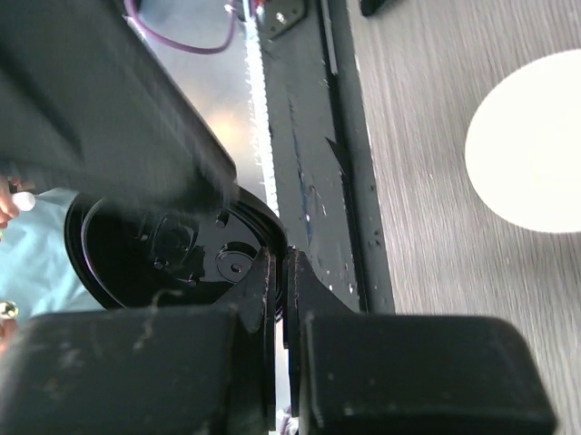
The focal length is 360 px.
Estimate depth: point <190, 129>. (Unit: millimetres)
81 millimetres
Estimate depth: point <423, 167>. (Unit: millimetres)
324 millimetres
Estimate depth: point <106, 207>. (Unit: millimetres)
148 millimetres
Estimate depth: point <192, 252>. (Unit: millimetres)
158 millimetres
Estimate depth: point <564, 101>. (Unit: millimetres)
174 millimetres
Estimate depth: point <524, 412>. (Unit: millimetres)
29 millimetres
